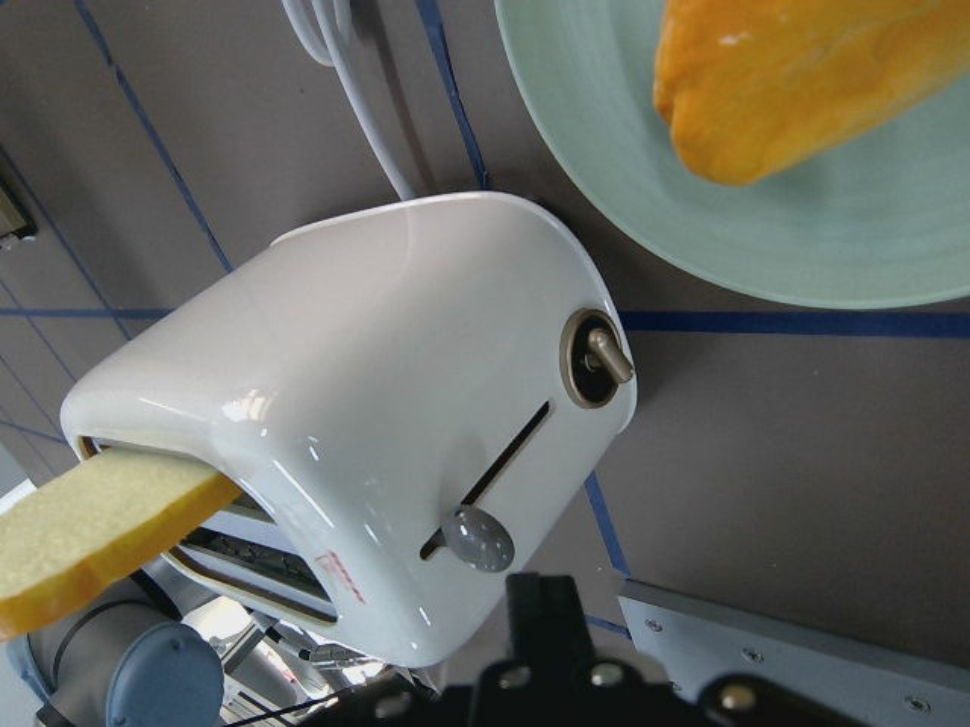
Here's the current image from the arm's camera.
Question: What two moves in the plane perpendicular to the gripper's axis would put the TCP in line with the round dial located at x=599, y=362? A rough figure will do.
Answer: 3 centimetres to the right / 5 centimetres up

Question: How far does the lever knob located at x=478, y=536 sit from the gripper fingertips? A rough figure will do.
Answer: 6 centimetres

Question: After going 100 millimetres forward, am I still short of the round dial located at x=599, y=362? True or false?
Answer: True

